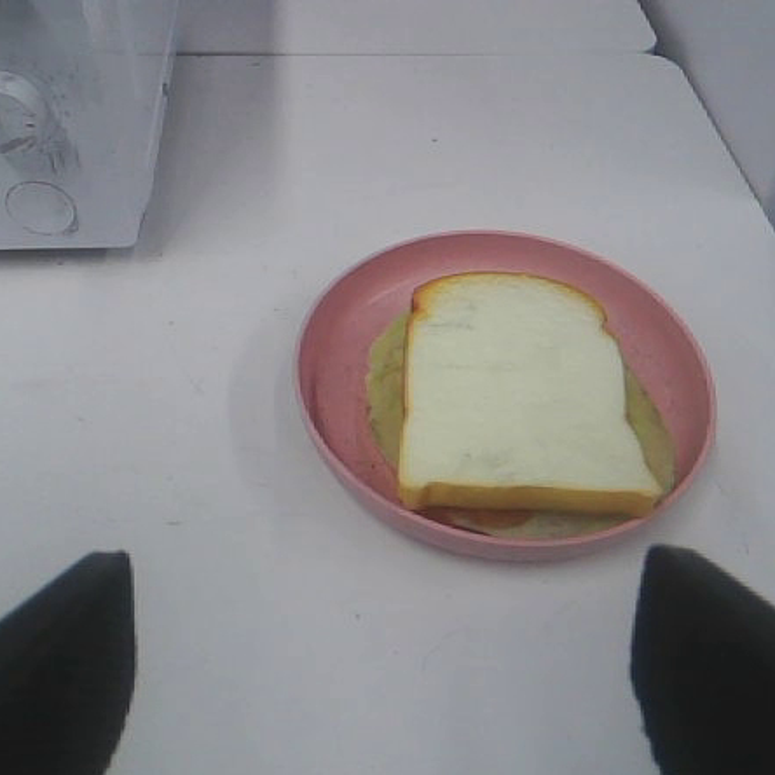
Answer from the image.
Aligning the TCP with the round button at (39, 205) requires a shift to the left.
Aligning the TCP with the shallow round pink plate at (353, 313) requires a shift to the left.
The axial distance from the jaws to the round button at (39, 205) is 15 in.
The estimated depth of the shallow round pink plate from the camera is 19 in.
